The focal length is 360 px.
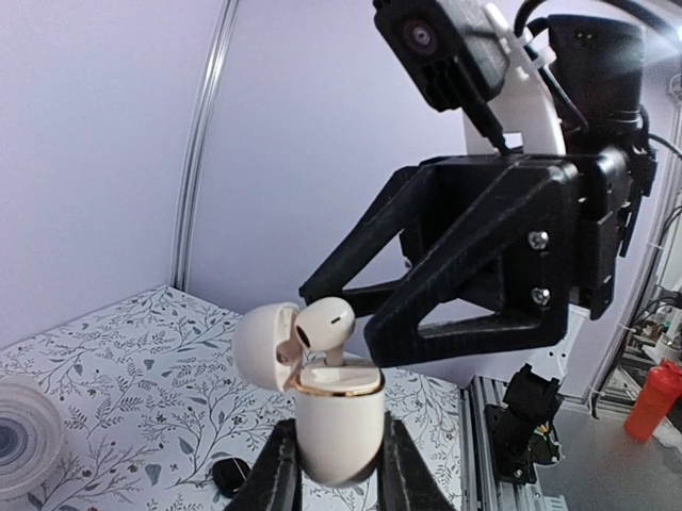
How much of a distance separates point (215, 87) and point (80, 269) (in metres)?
0.49

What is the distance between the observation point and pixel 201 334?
65.0cm

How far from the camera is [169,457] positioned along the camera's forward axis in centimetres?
35.2

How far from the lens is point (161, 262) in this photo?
79.2cm

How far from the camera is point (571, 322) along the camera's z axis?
1.355ft

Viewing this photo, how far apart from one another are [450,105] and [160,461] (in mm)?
446

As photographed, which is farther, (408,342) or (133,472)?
(133,472)

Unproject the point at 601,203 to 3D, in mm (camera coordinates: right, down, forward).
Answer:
(90, -16, 101)

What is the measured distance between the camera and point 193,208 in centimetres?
81.6

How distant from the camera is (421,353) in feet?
0.34

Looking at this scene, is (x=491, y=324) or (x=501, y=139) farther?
(x=501, y=139)

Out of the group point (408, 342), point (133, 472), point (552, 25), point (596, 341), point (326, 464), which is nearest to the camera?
point (326, 464)

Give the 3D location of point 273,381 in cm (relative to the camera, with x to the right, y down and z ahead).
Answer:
(-1.5, 3.0, 8.0)

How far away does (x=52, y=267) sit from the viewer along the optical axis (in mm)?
487

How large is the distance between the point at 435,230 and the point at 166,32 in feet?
2.30

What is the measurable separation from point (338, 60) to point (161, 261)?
1.968 ft

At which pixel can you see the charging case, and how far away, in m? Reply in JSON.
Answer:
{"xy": [339, 419], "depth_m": 0.073}

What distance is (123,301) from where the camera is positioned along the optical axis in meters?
0.68
